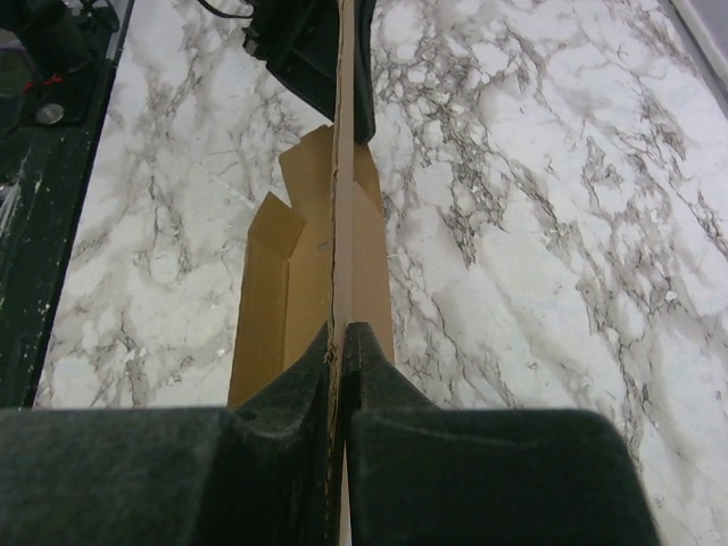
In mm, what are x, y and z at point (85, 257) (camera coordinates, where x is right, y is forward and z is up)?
(-267, 422, 17)

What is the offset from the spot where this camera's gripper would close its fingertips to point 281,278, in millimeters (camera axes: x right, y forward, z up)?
(-60, 205, 16)

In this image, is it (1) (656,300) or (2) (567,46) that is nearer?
(1) (656,300)

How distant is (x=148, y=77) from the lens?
0.528 m

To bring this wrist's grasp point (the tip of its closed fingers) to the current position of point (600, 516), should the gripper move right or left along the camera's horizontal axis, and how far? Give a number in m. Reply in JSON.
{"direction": "right", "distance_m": 0.022}

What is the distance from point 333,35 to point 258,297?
0.617 feet

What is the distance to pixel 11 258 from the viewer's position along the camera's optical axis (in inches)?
16.55

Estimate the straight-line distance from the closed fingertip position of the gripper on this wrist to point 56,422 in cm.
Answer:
11.7

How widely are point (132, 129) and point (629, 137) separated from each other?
21.62 inches

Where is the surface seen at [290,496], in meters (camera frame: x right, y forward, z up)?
(-0.010, 0.056, -0.028)

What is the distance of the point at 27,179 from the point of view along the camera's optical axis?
1.511 ft

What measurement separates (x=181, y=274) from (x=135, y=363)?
8.7cm

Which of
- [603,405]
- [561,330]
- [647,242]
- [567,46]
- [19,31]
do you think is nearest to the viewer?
[603,405]

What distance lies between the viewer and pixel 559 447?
0.032 metres

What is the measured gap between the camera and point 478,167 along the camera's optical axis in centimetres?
46.8

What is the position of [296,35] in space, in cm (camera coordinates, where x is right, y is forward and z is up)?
(-4.6, 29.4, 15.8)

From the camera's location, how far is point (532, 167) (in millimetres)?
468

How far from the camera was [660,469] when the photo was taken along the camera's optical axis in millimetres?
341

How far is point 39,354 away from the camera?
0.382m

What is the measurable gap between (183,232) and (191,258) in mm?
32

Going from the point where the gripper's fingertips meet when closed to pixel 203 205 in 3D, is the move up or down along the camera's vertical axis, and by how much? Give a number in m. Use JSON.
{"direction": "up", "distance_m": 0.088}

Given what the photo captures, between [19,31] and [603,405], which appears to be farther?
[19,31]

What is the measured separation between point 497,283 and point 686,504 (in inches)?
8.55

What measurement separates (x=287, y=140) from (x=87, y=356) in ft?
0.933

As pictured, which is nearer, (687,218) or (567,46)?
(687,218)

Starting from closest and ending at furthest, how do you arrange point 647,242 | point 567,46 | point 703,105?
point 647,242
point 703,105
point 567,46

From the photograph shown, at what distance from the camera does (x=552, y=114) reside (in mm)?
502
